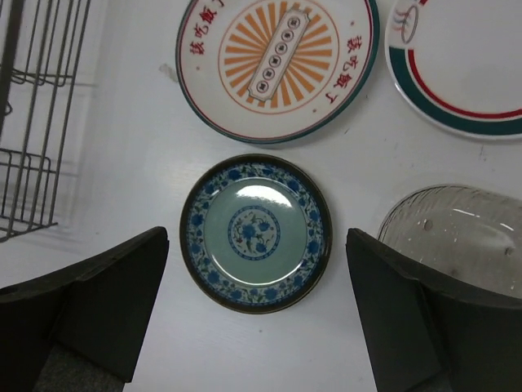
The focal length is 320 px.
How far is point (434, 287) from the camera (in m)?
0.08
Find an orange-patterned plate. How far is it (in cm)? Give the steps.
Position in the image: (271, 69)
Endpoints: (177, 71), (369, 71)
Apparent size = 369 - 177 = 192 px
Real size ~ 19.0 cm
Depth = focal length * real size / apparent size = 320 * 19.0 / 192 = 31.7 cm
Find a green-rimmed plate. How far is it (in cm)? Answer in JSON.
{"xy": [453, 59], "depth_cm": 28.2}
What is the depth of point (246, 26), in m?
0.33
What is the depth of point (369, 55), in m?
0.28
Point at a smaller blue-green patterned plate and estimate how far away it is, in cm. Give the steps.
Position in the image: (256, 224)
Endpoints: (255, 154), (255, 313)
Apparent size = 313 - 154 = 159 px
Real size ~ 15.0 cm
Depth = focal length * real size / apparent size = 320 * 15.0 / 159 = 30.2 cm
